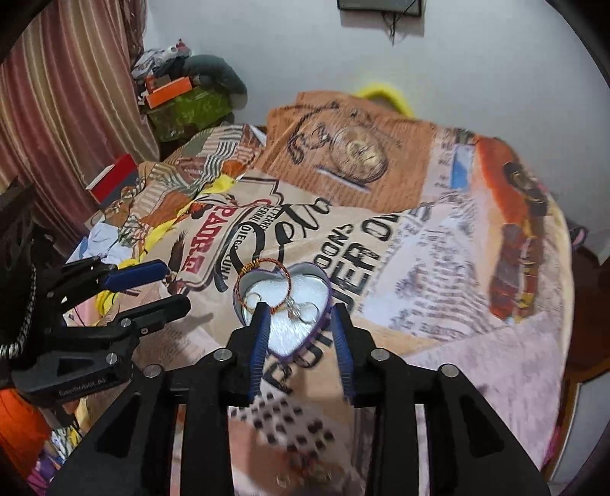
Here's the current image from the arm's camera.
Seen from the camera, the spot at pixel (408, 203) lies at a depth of 16 in.
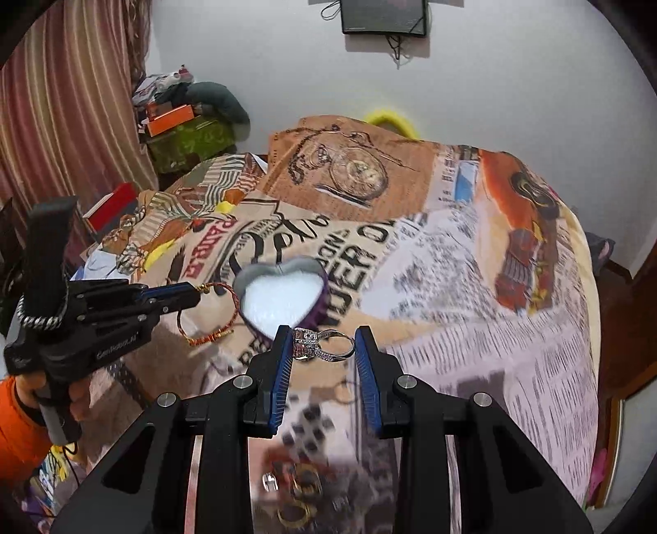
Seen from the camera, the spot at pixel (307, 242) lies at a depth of 13 in.
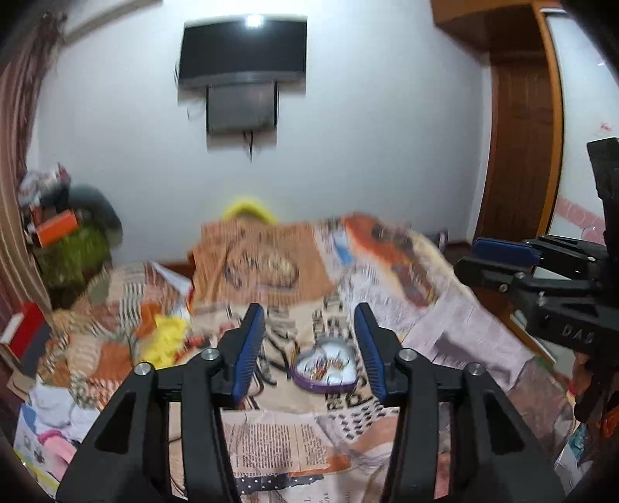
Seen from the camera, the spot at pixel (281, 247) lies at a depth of 29 in.
